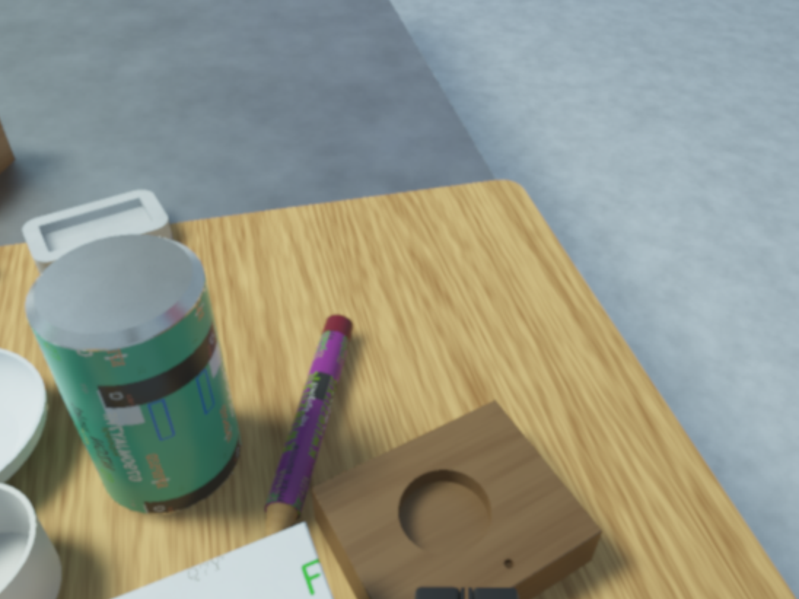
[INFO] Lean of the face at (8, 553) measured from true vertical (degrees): 90 deg
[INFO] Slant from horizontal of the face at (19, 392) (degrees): 39 deg
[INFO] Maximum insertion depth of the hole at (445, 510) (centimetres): 1.0 cm
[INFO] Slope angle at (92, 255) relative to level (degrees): 0 deg
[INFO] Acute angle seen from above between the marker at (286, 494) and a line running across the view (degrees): 81 deg
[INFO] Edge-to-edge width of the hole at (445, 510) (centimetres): 4.2 cm
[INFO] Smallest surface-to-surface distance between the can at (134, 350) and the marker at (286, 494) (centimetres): 2.2 cm
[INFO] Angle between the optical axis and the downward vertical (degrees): 46 deg
